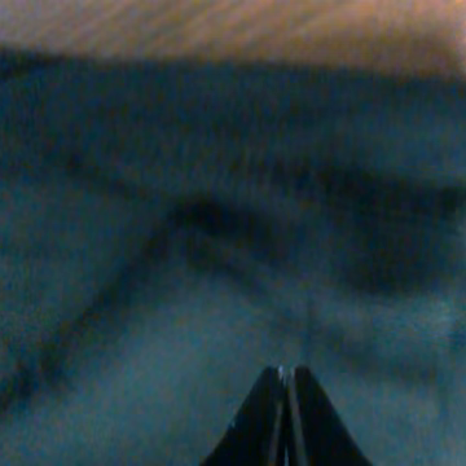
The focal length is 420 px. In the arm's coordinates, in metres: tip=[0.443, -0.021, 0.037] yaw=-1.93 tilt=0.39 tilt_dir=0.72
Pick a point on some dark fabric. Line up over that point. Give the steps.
Dark fabric: at (136, 220)
Spot straight below the gripper: (330, 313)
Offset right in the image ≈ -0.070 m
Offset up in the image ≈ 0.025 m
Image right, in the arm's axes = (cos(yaw), sin(yaw)) = (cos(-1.93), sin(-1.93)) = (-0.352, -0.936)
Image up, in the arm's axes = (-sin(yaw), cos(yaw)) = (0.936, -0.352)
Move = offset right * image right + offset up * image up = -0.070 * (-0.352, -0.936) + 0.025 * (0.936, -0.352) = (0.048, 0.057) m
Goal = tip + move = (0.443, -0.021) + (0.048, 0.057) = (0.491, 0.036) m
Distance to move = sqrt(0.048^2 + 0.057^2) = 0.075 m
Already lined up (within 0.02 m)? 0.075 >= 0.02, so no
